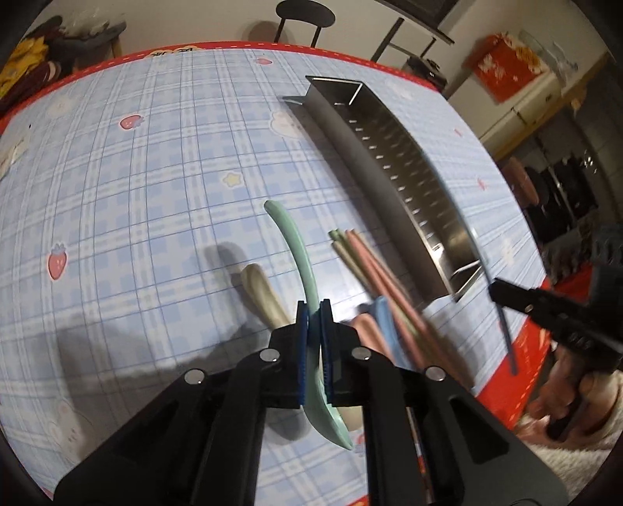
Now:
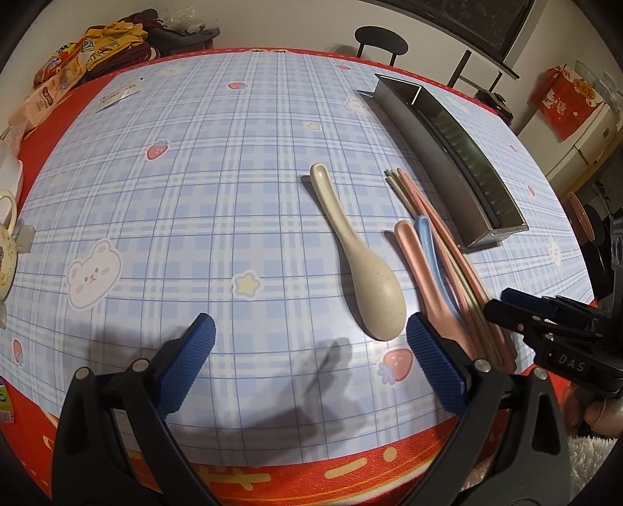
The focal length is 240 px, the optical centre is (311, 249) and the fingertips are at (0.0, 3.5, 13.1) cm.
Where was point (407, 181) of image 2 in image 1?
[359, 245]
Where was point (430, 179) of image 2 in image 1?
[381, 222]
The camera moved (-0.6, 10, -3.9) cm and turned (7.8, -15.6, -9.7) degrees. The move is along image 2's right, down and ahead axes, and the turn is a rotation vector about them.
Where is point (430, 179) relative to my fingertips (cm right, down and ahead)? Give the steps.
Match in image 1: (381, 222)
Lens distortion: too large to triangulate
Depth ≈ 24.0 cm
Right of the camera ≈ 13.4 cm
Down from the camera ≈ -8.0 cm
Offset = (right, down, depth) - fingertips = (13.4, -8.0, 24.0) - (0.0, 3.5, 13.1) = (13.4, -11.5, 10.9) cm
Between the fingers? no
